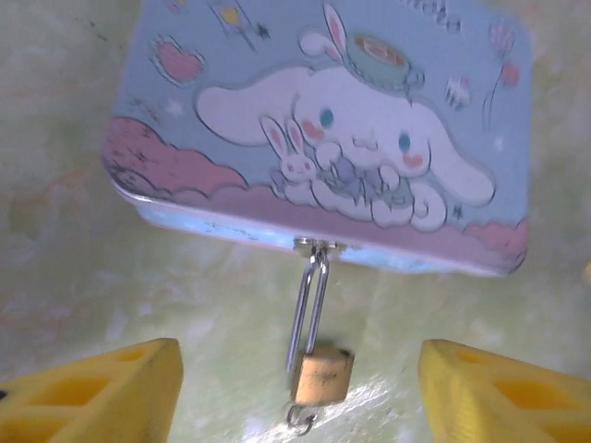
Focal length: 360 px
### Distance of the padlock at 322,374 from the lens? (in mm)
It's about 182 millimeters away.

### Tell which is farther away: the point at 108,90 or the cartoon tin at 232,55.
The point at 108,90, by depth.

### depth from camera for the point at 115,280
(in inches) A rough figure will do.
Close to 7 inches.

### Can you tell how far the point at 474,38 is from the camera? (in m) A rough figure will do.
Somewhere near 0.17 meters.

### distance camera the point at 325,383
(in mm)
Its depth is about 183 millimeters.

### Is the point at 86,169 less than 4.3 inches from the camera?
no

